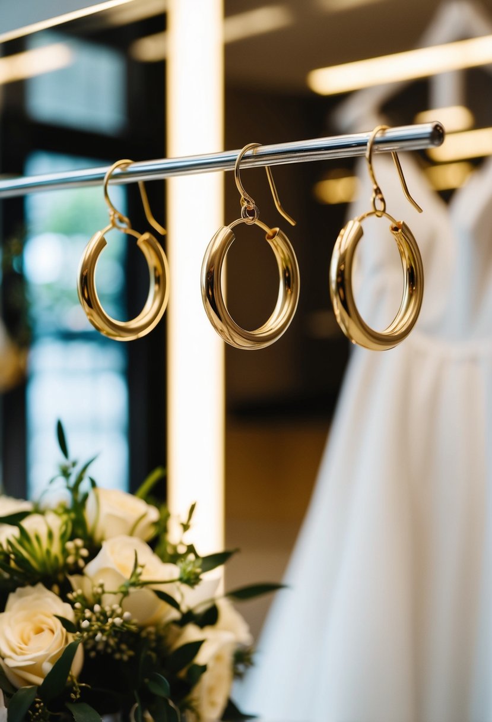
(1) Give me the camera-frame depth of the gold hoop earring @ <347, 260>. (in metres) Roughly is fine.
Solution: 0.22 m
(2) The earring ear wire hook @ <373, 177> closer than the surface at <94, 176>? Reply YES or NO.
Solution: YES
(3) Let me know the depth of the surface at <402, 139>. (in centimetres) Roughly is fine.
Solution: 23 cm
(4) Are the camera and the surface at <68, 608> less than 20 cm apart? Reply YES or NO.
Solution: NO
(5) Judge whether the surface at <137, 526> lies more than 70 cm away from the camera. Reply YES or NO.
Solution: NO
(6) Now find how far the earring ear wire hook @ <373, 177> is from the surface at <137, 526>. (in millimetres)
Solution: 125 mm
